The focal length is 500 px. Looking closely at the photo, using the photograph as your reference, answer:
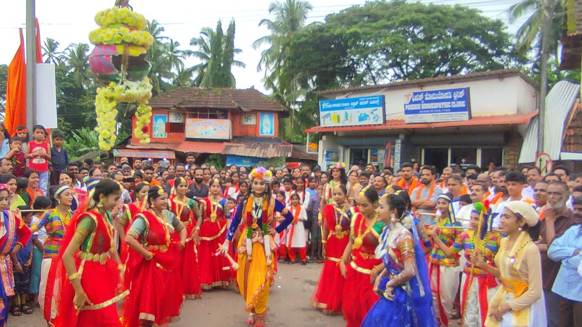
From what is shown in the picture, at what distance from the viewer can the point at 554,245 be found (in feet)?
15.8

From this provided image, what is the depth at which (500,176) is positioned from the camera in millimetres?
6828

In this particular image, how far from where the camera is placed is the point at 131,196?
946 centimetres

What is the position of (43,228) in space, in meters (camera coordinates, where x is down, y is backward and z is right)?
(0.85, -6.32, -3.26)

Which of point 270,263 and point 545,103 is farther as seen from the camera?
point 545,103

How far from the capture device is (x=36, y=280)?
21.7 ft

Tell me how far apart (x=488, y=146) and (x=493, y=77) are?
2.13 m

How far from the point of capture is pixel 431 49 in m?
25.8

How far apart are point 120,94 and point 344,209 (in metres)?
3.45

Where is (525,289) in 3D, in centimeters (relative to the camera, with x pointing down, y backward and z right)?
(95, -388, 175)

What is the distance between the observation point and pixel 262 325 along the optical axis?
6170 millimetres

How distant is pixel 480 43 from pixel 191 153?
16.2 meters

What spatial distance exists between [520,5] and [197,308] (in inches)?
1190

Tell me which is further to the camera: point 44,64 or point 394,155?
point 394,155

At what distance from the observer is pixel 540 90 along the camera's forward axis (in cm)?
1465

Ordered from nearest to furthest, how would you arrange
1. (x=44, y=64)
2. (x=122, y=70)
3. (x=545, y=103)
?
(x=122, y=70), (x=44, y=64), (x=545, y=103)

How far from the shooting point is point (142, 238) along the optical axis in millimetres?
5256

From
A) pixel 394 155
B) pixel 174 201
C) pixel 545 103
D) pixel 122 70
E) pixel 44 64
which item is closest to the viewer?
pixel 122 70

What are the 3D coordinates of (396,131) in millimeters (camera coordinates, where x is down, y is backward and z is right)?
(-1124, -18014, 3681)

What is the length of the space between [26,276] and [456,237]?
554 centimetres

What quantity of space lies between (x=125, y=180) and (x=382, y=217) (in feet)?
18.8

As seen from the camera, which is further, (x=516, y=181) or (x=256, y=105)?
(x=256, y=105)

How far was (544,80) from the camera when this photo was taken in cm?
1467
